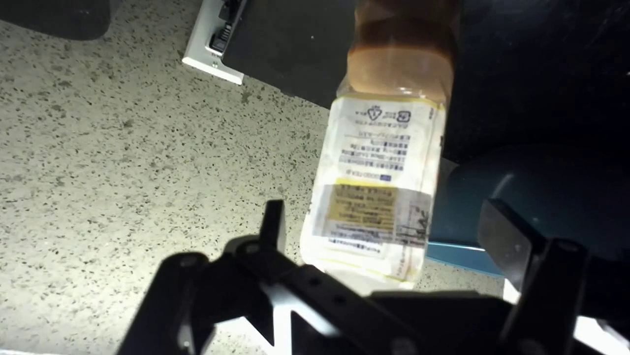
Judging by eye, the spot at (62, 179) is 347mm from the camera.
Seen from the camera, the spot at (88, 302) lies at a depth of 347mm.
Checking the spot at (478, 197) against the spot at (187, 146), the farther from the camera turns out to be the spot at (187, 146).
The estimated depth of the spot at (172, 92) from the camera is 397mm.
